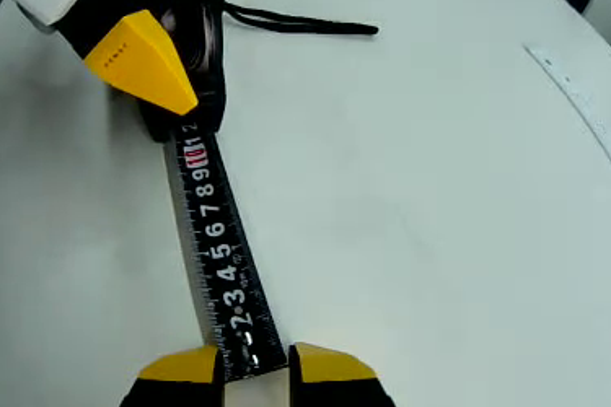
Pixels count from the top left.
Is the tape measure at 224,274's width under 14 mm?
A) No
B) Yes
A
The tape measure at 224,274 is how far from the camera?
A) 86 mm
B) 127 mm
B
